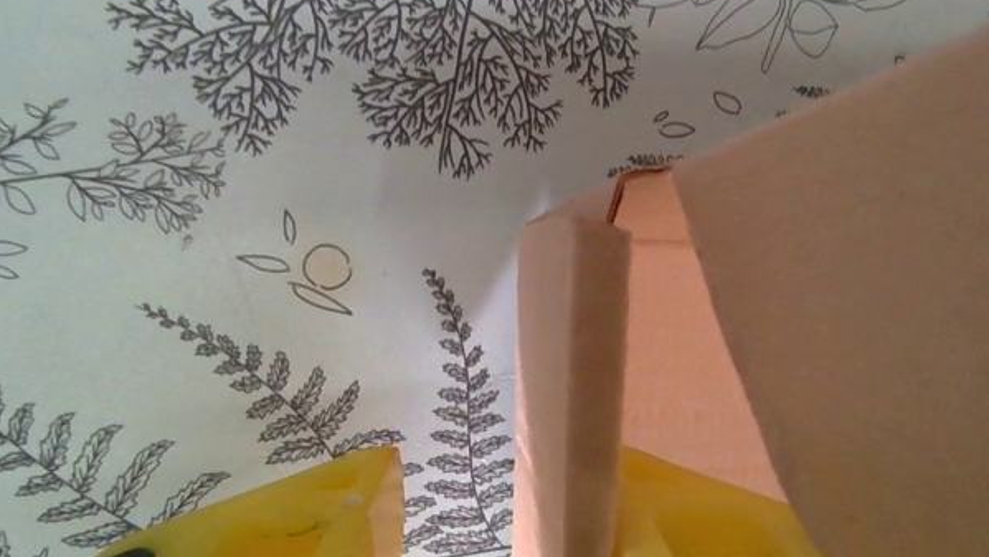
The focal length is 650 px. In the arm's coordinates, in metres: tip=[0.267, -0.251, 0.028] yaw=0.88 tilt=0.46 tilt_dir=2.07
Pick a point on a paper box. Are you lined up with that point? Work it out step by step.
Paper box: pixel (765, 314)
Spot straight below the gripper: (488, 476)
Error right in the picture ~ 0.025 m
Error up in the picture ~ 0.027 m
Picture right, in the arm's axes = (cos(yaw), sin(yaw)) = (cos(0.88), sin(0.88)) = (0.637, 0.771)
Picture up, in the arm's axes = (-sin(yaw), cos(yaw)) = (-0.771, 0.637)
Move = error right * picture right + error up * picture up = 0.025 * (0.637, 0.771) + 0.027 * (-0.771, 0.637) = (-0.005, 0.036) m
Target = tip + move = (0.267, -0.251) + (-0.005, 0.036) = (0.262, -0.215) m
Distance to move = sqrt((-0.005)**2 + 0.036**2) = 0.036 m
Lined up (within 0.02 m)? 0.036 >= 0.02, so no
